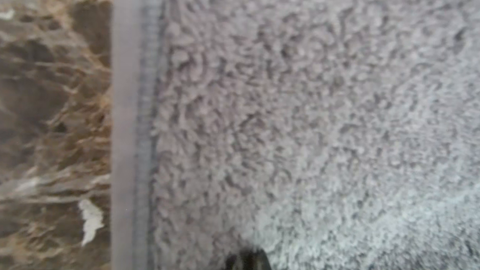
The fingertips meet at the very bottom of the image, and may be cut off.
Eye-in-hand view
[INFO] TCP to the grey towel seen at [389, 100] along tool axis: 1.1 centimetres
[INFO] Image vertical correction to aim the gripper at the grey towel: up
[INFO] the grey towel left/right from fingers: 4.5 centimetres to the right
